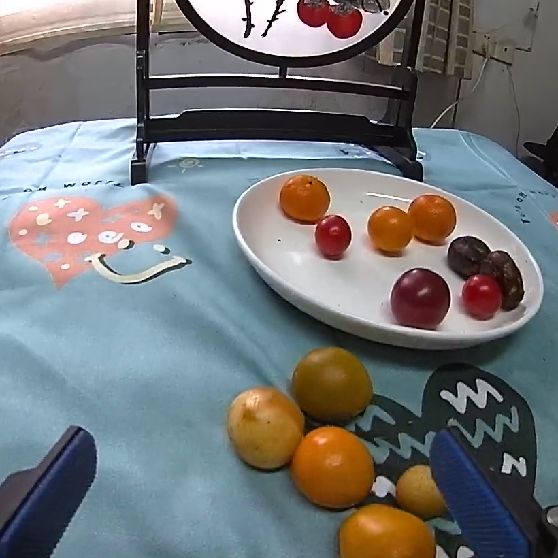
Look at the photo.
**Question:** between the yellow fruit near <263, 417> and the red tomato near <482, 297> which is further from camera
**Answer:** The red tomato sits farther back.

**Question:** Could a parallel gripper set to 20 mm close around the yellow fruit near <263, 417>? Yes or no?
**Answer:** No.

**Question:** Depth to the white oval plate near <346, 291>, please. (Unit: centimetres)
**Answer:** Estimated at 29.2 cm.

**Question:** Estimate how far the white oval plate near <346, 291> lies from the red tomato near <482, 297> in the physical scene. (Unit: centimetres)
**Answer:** Roughly 9.8 cm.

